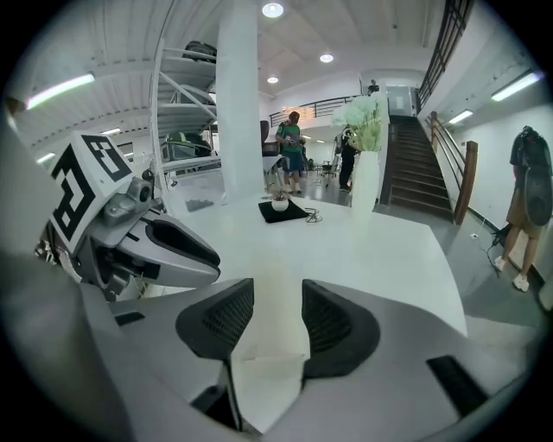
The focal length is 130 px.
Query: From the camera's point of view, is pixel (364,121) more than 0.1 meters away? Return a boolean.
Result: true
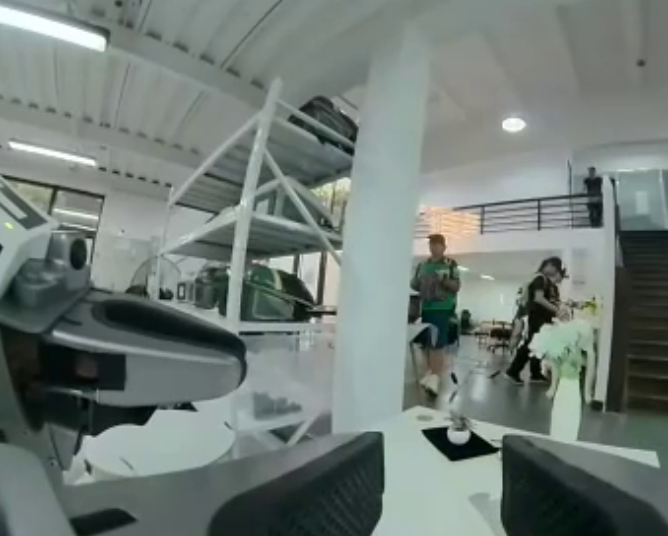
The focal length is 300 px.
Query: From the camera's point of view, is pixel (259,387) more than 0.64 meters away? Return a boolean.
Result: true
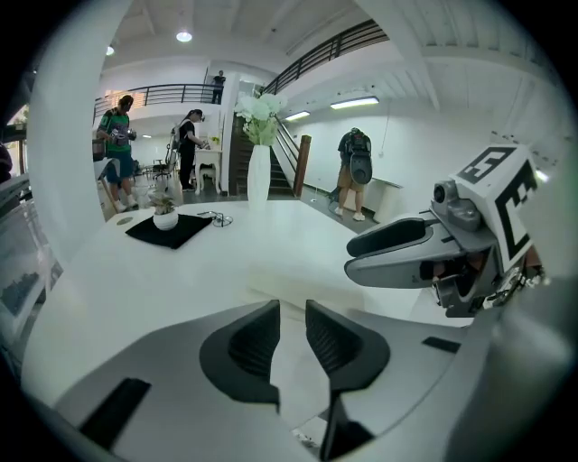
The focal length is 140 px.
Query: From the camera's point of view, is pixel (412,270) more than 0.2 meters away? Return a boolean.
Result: false
